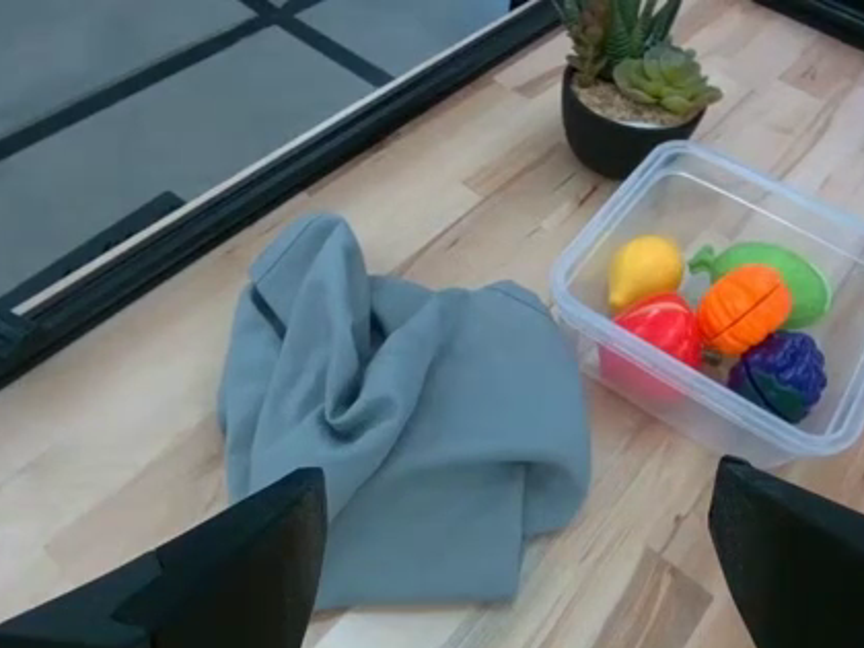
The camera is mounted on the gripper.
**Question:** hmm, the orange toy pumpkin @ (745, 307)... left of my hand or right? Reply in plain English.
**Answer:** Confirmed: right.

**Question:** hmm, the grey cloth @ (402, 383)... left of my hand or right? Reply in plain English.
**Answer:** Confirmed: left.

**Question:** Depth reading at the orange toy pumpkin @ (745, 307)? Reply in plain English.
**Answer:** It's about 0.359 m away.

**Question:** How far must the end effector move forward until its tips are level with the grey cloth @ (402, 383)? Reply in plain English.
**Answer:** 0.187 m.

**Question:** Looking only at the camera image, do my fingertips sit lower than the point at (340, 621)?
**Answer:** No.

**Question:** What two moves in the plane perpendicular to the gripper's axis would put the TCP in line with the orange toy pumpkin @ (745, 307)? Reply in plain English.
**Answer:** Go 0.147 m right and 0.032 m down.

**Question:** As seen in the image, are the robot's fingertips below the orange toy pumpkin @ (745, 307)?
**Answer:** Yes.

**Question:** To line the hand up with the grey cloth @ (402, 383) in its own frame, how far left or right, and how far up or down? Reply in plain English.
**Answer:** The gripper should go 0.034 m left and 0.051 m down.

